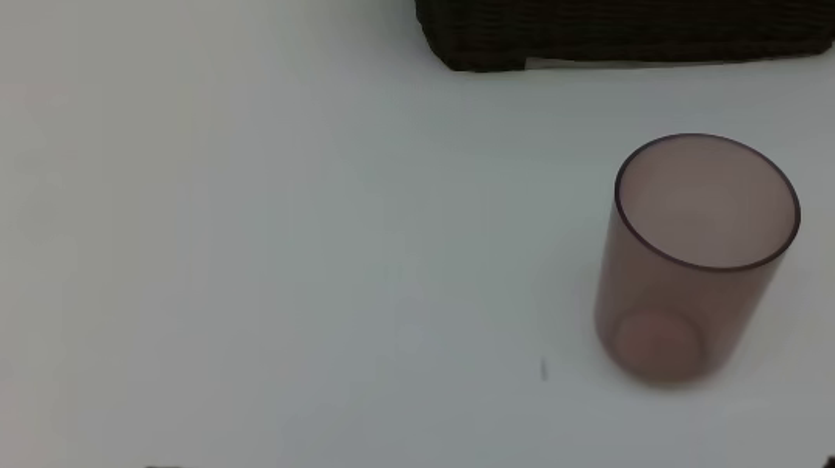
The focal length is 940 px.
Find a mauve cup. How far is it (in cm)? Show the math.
Position in the image: (703, 225)
Endpoints: (679, 380), (718, 136)
Apparent size = √((718 − 679)² + (380 − 136)²) = 247 px
Actual size ≈ 10.4 cm
Depth = focal length × actual size / apparent size = 940 × 10.4 / 247 = 39.6 cm
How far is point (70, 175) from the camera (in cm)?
46.9
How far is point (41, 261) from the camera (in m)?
0.44
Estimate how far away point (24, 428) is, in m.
0.39
